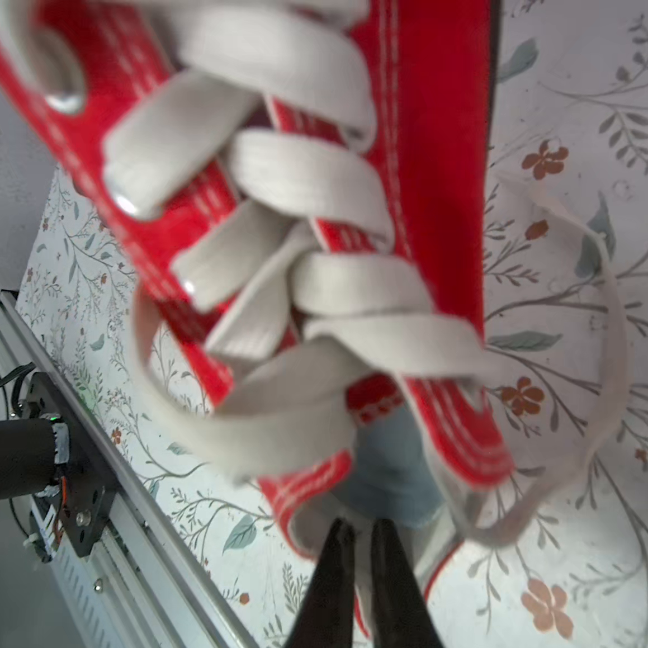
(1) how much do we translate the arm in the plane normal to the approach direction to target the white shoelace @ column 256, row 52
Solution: Left: 1 centimetre and up: 10 centimetres.
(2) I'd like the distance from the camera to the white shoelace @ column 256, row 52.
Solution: 5 centimetres.
